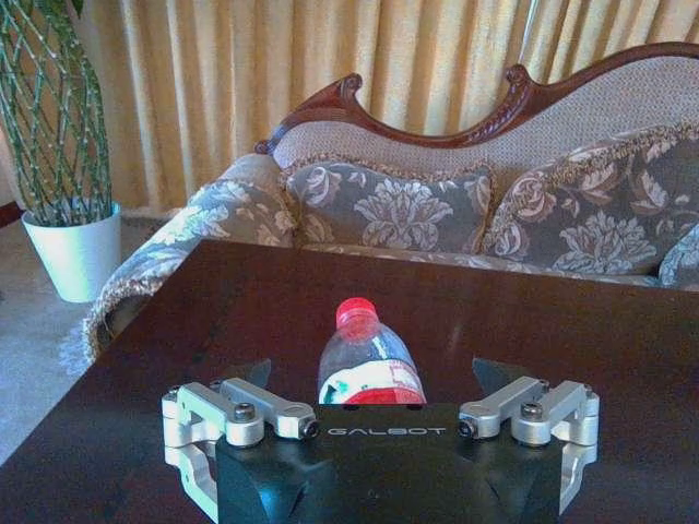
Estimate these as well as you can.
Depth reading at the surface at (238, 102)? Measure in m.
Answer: Close to 2.07 meters.
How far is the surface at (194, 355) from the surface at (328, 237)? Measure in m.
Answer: Approximately 1.08 meters.
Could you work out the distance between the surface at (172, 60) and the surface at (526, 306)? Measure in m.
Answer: Estimated: 2.07 meters.
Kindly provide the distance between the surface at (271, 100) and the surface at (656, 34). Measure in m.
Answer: I'd say 1.73 meters.
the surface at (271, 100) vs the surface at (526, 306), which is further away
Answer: The more distant is the surface at (271, 100).
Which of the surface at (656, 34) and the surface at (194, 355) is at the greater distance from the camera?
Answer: The surface at (656, 34), it's more distant.
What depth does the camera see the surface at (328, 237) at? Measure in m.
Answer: It's about 1.41 meters away.
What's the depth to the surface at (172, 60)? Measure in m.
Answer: I'd estimate 1.96 meters.
